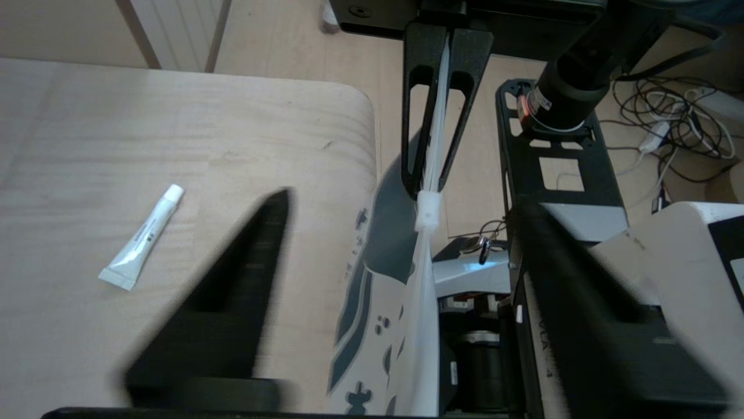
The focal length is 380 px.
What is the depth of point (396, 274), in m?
0.160
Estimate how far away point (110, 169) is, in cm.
27.3
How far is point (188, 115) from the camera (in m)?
0.300
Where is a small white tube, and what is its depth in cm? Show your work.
Location: (141, 237)
Edges: (113, 284), (180, 200)
Apparent size = sqrt((180 - 113)^2 + (284 - 200)^2) = 107 px
True size: about 6.7 cm
Depth = focal length * true size / apparent size = 380 * 6.7 / 107 = 23.8 cm
